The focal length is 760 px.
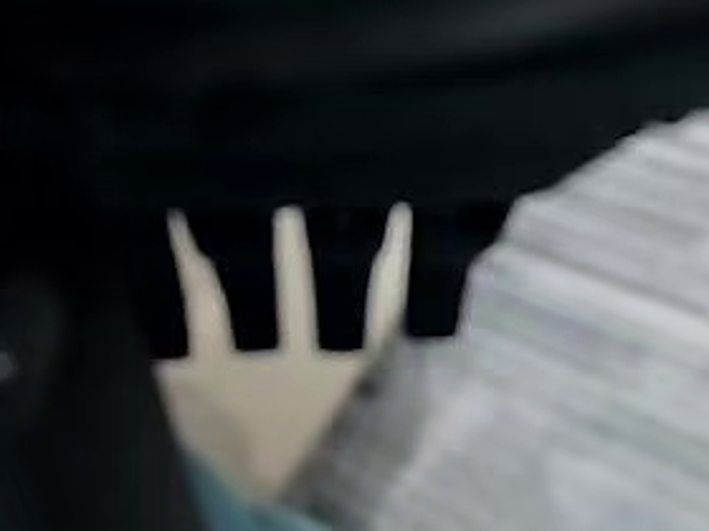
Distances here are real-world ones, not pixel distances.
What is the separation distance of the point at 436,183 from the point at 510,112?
0.035 feet

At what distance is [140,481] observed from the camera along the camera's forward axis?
75 millimetres

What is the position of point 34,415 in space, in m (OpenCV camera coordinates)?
(-0.027, 0.013, 0.062)

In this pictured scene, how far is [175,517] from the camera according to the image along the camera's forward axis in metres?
0.08

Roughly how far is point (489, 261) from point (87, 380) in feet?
1.65

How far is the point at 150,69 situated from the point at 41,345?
2.5 cm

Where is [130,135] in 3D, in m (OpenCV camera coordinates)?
(-0.018, -0.010, 0.063)

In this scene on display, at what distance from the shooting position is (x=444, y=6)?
0.05 m

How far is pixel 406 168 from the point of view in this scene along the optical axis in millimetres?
70

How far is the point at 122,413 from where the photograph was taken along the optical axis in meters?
0.07

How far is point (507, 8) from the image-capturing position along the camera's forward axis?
53 millimetres

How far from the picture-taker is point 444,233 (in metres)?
0.12

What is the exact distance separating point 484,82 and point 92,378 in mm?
43

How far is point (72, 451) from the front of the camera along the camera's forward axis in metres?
0.07

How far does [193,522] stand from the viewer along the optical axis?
0.08 meters

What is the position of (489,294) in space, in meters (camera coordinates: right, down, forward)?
(0.095, 0.022, 0.540)

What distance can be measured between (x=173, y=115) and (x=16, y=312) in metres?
0.02
